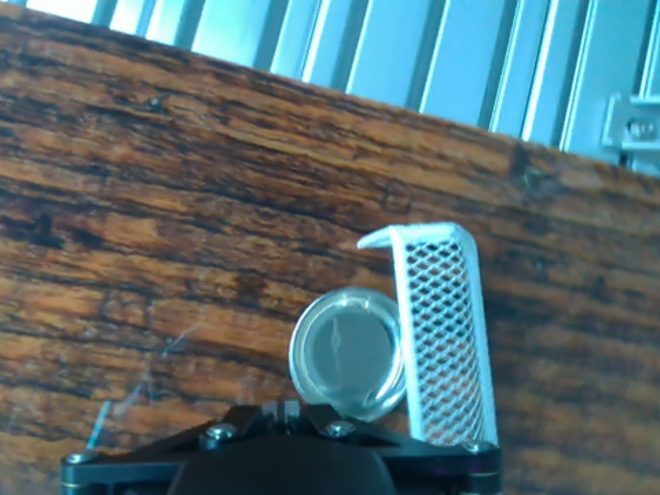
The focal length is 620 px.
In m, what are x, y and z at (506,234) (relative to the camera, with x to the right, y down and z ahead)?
(0.092, -0.007, 0.329)

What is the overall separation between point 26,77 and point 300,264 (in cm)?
15.8

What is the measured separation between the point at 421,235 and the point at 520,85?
5.34 inches

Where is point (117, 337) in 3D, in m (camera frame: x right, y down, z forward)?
(-0.100, 0.042, 0.287)

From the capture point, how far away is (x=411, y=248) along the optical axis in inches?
10.02

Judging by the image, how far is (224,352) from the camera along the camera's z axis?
296 mm

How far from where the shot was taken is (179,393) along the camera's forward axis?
29.0 centimetres

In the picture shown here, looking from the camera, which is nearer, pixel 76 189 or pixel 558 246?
pixel 76 189

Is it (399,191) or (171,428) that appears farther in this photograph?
(399,191)

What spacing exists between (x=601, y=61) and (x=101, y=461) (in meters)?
0.34

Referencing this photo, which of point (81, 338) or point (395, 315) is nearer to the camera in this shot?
point (81, 338)

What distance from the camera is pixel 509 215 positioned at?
330 millimetres

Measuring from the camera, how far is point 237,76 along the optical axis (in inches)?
12.11

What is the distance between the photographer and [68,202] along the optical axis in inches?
11.31

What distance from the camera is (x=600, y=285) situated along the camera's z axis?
0.34 m

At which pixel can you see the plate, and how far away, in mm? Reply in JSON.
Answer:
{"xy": [348, 354], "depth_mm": 303}

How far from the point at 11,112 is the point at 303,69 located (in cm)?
14.2

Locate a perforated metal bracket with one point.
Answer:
[442,330]

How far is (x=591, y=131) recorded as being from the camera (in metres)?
0.34
